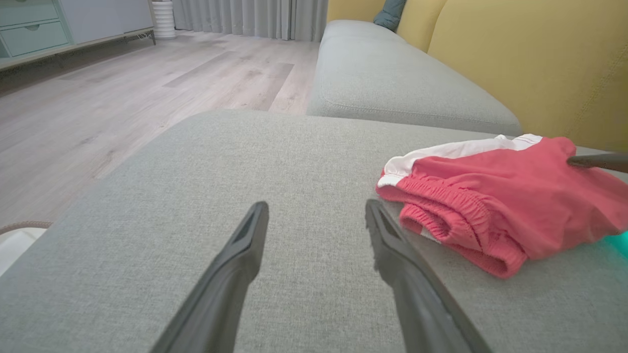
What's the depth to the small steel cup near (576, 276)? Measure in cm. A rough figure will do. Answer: not visible
Which is closer: the point at (224, 151), the point at (132, 100)? Answer: the point at (224, 151)
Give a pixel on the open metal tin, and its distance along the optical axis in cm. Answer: open metal tin not found
Do you see an elastic waistband anywhere? Answer: yes
What's the distance to the point at (447, 226) from the camera position? Measure in cm. A rough figure will do. Answer: 19 centimeters
